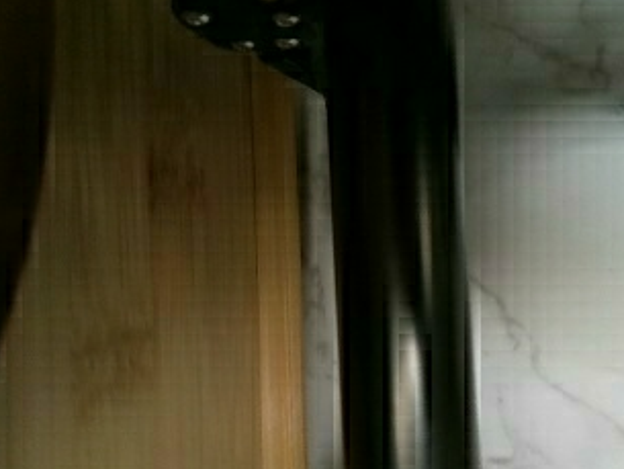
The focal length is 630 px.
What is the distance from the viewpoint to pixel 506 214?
6.92 inches

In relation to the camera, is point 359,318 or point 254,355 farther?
point 254,355

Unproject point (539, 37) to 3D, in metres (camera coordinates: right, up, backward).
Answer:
(0.065, 0.056, -0.176)

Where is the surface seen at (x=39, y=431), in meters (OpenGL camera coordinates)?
(-0.039, -0.028, -0.095)

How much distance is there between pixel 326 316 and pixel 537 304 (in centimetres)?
6.1

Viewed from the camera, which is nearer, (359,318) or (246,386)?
(359,318)

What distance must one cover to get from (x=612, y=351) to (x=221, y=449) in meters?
0.104

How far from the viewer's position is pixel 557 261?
0.560 ft

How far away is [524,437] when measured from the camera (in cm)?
17.1

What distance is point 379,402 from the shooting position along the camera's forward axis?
0.089 metres

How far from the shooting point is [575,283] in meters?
0.169

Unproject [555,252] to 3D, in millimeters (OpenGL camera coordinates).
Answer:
(68, -5, -171)

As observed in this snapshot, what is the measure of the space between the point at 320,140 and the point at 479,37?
5.6cm

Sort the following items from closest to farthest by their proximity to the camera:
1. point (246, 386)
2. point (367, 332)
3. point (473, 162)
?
point (367, 332) → point (246, 386) → point (473, 162)

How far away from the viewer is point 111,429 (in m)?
0.110

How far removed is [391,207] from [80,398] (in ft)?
0.189

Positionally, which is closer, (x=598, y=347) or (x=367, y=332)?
(x=367, y=332)

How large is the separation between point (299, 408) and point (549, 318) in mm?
74

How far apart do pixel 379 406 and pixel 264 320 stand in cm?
8.1

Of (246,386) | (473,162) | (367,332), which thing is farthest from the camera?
(473,162)

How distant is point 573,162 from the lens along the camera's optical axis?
0.171m

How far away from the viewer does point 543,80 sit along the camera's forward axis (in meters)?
0.175

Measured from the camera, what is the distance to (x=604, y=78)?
170mm
